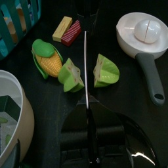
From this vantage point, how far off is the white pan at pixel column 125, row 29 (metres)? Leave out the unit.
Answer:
0.252
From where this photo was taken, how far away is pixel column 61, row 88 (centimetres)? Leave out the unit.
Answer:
19.8
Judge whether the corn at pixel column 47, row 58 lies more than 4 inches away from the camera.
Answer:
yes
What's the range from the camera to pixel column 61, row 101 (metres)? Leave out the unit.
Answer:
0.186
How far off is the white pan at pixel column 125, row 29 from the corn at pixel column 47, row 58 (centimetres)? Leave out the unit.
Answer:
19.0
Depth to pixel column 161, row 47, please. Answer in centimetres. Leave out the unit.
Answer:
22.0
